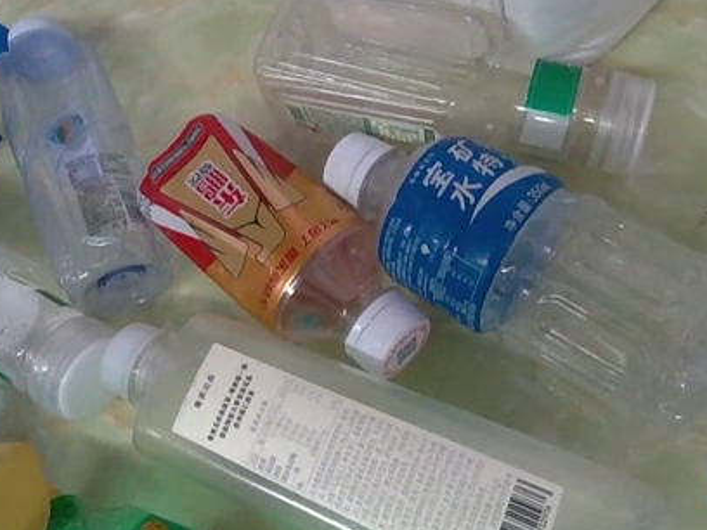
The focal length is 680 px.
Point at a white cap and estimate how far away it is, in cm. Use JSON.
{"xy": [387, 335], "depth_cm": 24.0}
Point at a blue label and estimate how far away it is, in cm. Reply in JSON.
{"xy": [463, 203], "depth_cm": 23.3}
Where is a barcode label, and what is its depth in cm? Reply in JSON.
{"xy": [529, 511], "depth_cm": 19.0}
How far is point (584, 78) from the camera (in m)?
0.27
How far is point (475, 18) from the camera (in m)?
0.28
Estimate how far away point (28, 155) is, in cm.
31.8
